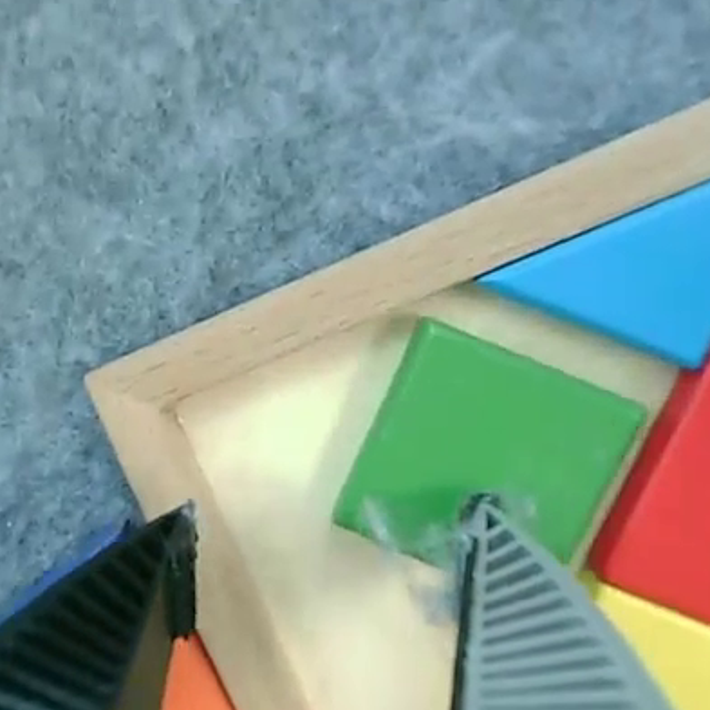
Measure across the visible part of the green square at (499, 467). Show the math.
True span ≈ 3.5 cm
Edges: (377, 417), (599, 509)
Apparent span = √((599 - 377)² + (509 - 417)²) = 240 px
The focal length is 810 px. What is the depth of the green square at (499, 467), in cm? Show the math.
Distance from the camera = focal length × true span / apparent span = 810 × 3.5 / 240 = 11.8 cm
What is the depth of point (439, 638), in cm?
13.6
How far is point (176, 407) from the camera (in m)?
0.131
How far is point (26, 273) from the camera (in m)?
0.134
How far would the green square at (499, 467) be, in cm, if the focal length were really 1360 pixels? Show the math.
Distance from the camera = focal length × true span / apparent span = 1360 × 3.5 / 240 = 19.8 cm
